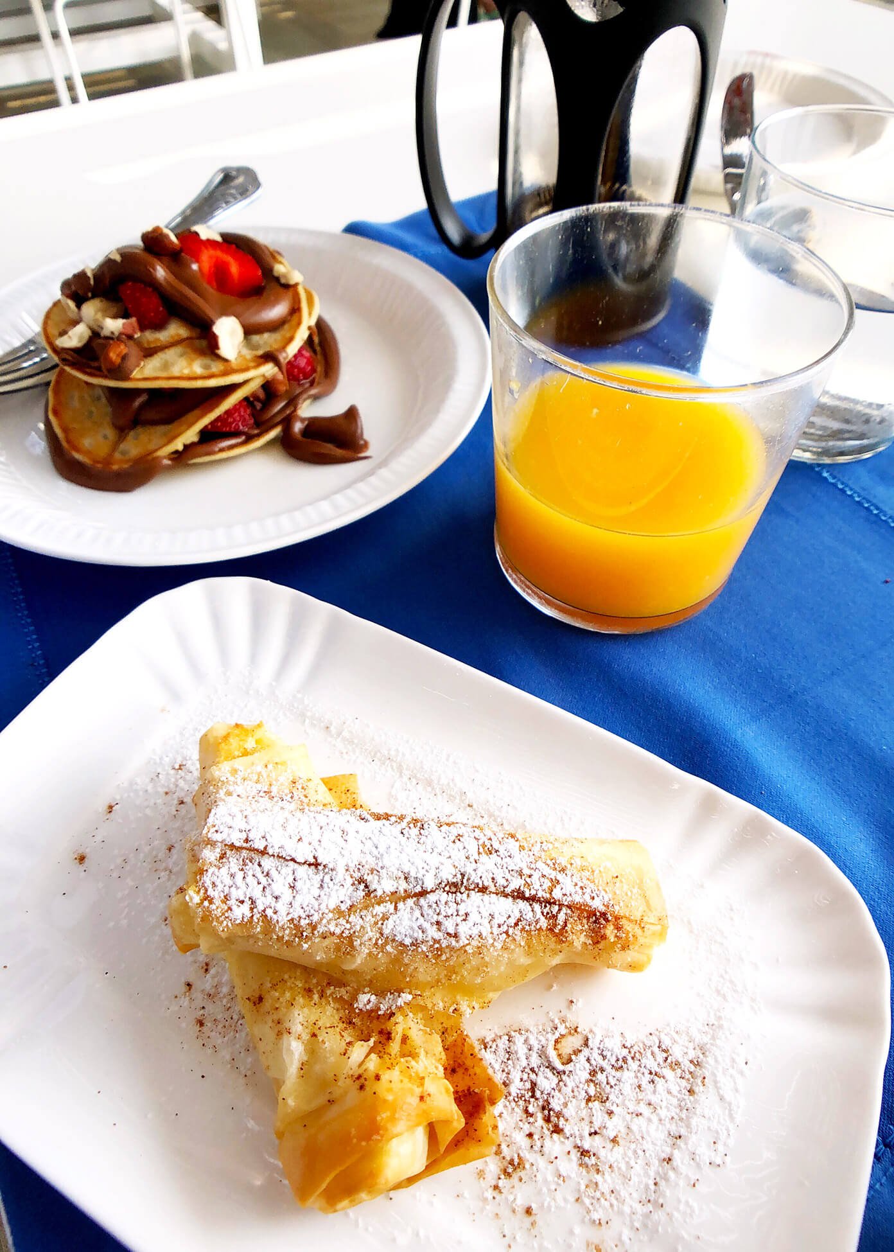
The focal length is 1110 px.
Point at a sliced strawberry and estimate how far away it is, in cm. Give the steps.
Location: (223, 264)
Endpoints: (178, 236), (258, 287)
Apparent span = √((258 − 178)² + (287 − 236)²) = 95 px
Real span ≈ 2.9 cm
Distance from the camera = focal length × real span ÷ apparent span = 1110 × 2.9 ÷ 95 = 33.9 cm
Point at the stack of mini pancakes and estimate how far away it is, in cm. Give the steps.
Location: (183, 360)
Endpoints: (48, 397), (323, 324)
Apparent span = √((323 − 48)² + (397 − 324)²) = 285 px
Real span ≈ 8.4 cm
Distance from the camera = focal length × real span ÷ apparent span = 1110 × 8.4 ÷ 285 = 32.7 cm
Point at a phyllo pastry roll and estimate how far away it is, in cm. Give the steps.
Location: (396, 884)
Endpoints: (189, 846), (663, 936)
Apparent span = √((663 − 189)² + (936 − 846)²) = 482 px
Real span ≈ 9.7 cm
Distance from the camera = focal length × real span ÷ apparent span = 1110 × 9.7 ÷ 482 = 22.3 cm
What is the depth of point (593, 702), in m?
0.28
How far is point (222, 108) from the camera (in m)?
0.47
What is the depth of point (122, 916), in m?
0.23
